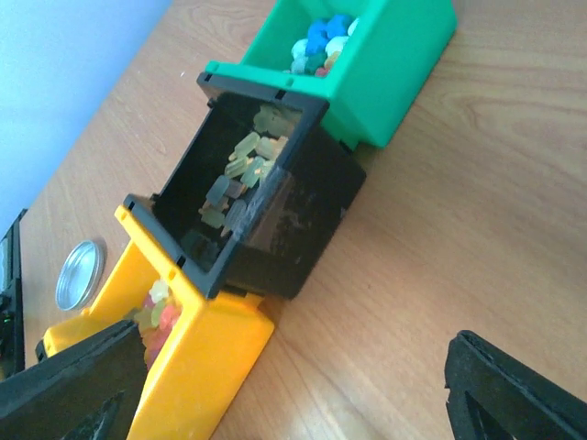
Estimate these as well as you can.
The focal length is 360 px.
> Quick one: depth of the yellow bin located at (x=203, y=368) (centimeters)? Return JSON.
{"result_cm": 20.7}
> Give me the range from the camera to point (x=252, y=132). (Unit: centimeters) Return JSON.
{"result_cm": 33.3}
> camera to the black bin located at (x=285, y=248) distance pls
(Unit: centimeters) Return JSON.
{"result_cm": 21.6}
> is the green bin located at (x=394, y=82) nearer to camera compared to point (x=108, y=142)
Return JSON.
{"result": true}
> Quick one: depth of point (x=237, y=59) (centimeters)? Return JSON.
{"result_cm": 41.7}
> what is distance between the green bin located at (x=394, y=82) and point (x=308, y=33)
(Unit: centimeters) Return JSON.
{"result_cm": 14.5}
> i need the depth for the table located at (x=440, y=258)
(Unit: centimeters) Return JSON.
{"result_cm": 19.9}
